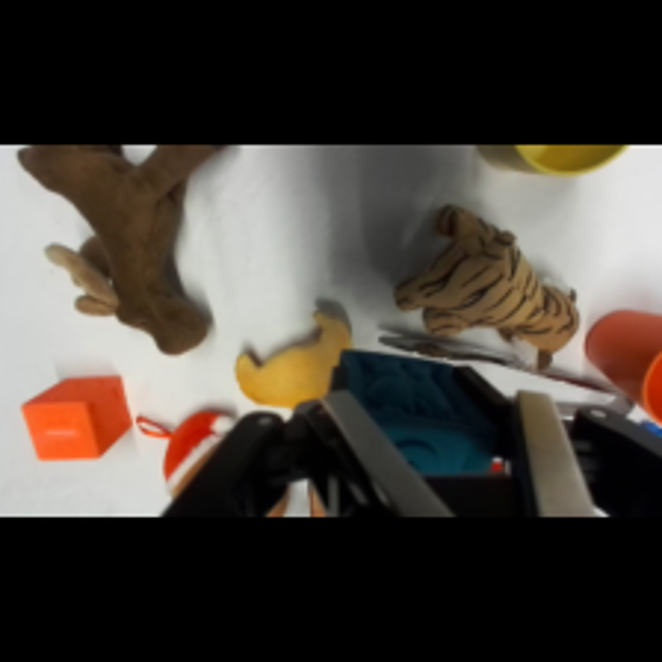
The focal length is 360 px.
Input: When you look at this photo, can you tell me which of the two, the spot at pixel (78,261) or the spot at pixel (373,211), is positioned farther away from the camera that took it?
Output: the spot at pixel (373,211)
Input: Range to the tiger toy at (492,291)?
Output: 240 millimetres
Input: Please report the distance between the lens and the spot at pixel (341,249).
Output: 303 millimetres
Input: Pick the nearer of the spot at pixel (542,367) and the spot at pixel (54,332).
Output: the spot at pixel (542,367)
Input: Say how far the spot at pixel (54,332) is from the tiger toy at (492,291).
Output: 378 millimetres
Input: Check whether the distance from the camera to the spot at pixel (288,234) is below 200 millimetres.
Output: no
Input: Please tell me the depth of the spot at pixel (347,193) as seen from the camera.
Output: 290 millimetres
